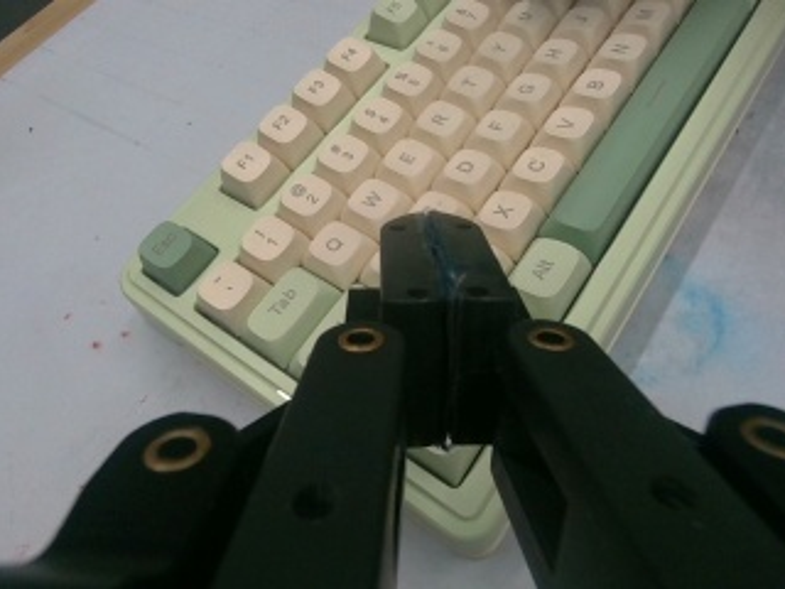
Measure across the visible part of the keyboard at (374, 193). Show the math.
Actual span ~ 18.7 cm
Edges: (148, 234), (733, 130)
Span in pixels = sqrt((733 - 148)**2 + (234 - 130)**2) = 594 px
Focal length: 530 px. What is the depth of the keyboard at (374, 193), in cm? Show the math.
Depth = focal length * actual span / span in pixels = 530 * 18.7 / 594 = 16.7 cm
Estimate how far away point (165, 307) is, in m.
0.17
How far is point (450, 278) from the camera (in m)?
0.09
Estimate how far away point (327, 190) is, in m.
0.17
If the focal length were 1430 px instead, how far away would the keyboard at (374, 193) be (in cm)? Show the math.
Depth = focal length * actual span / span in pixels = 1430 * 18.7 / 594 = 45.0 cm
